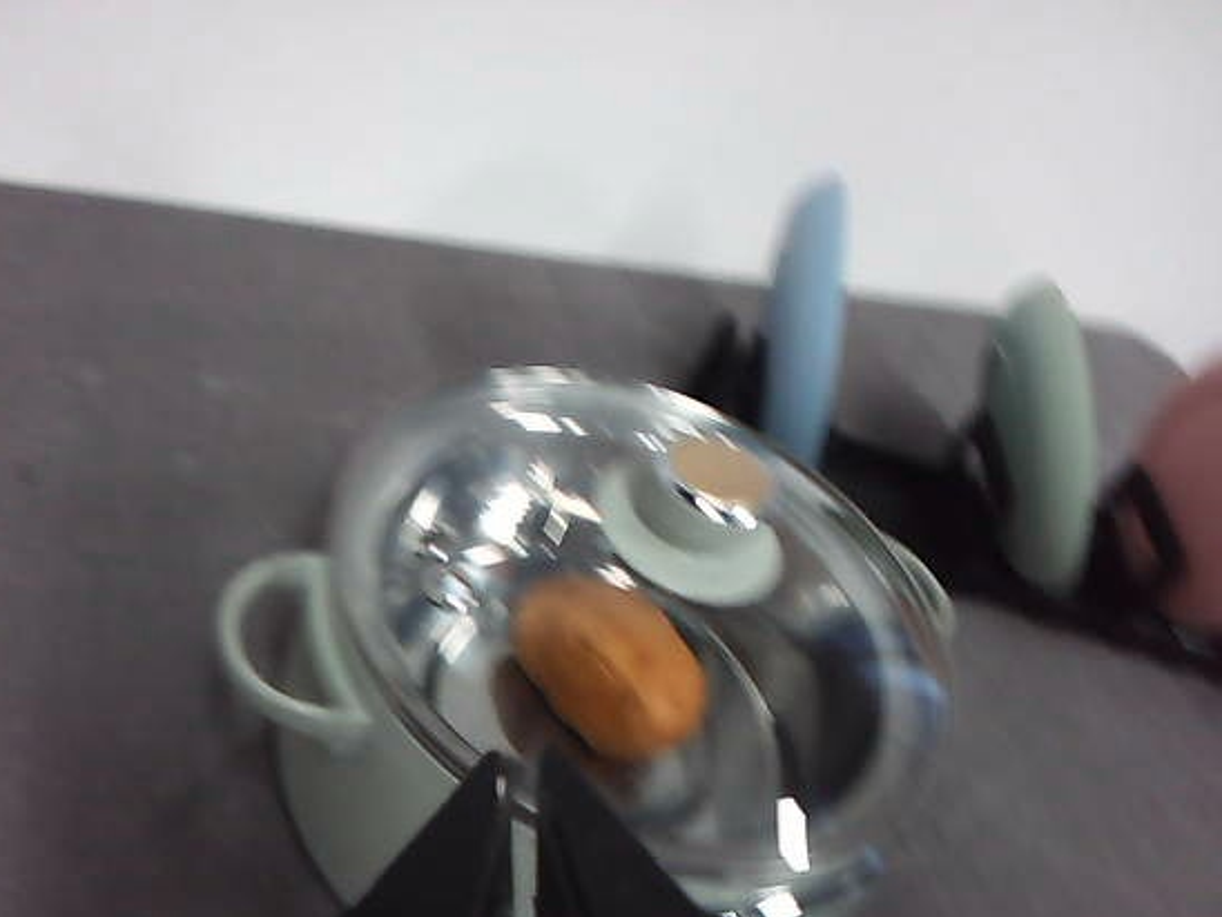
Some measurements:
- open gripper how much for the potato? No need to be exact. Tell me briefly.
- Somewhere near 61mm.
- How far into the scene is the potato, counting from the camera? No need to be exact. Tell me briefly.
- The depth is 404mm.
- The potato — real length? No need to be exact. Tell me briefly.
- 87mm or so.
